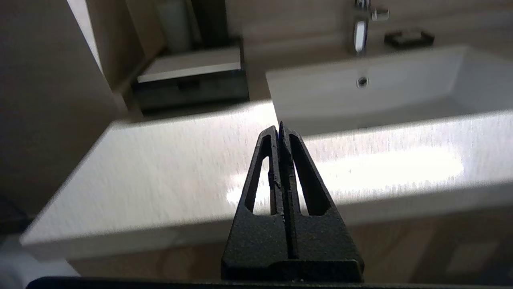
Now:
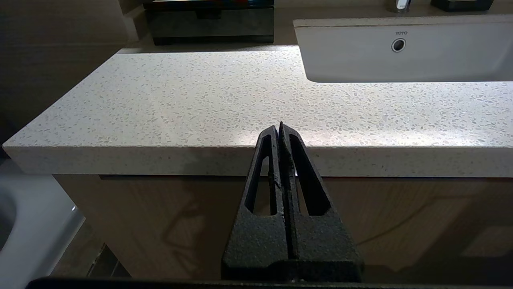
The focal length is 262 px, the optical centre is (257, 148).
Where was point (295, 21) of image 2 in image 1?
[267, 74]
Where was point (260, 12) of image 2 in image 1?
[234, 77]
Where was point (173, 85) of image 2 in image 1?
[164, 157]
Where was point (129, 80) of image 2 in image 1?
[124, 156]
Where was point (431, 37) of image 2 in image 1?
[389, 72]
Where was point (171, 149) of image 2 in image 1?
[169, 223]
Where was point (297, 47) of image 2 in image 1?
[270, 100]
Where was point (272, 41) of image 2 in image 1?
[248, 98]
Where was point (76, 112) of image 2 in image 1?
[80, 195]
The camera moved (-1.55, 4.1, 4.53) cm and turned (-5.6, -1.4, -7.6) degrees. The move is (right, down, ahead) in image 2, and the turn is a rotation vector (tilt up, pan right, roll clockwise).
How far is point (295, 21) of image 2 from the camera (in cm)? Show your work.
In image 1: (267, 74)
Lens distortion: small
With the camera's turn undone = (267, 74) rotated by (5.6, 1.4, 7.6) degrees = (286, 48)
Shift in y = 48 - 21 = 27 px
Pixels from centre = 48 - 148 = -100 px
Depth = (focal length · move down - pixels from centre · move ahead) / shift = (262 · 4.1 - (-100) · 4.53) / 27 = (1074.2 - (-453)) / 27 = 1527.2 / 27 = 56.6 cm
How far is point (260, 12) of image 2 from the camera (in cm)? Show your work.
In image 1: (234, 77)
Lens distortion: small
With the camera's turn undone = (234, 77) rotated by (5.6, 1.4, 7.6) degrees = (251, 47)
Shift in y = 47 - 12 = 35 px
Pixels from centre = 47 - 148 = -101 px
Depth = (focal length · move down - pixels from centre · move ahead) / shift = (262 · 4.1 - (-101) · 4.53) / 35 = (1074.2 - (-457.53)) / 35 = 1531.73 / 35 = 43.8 cm
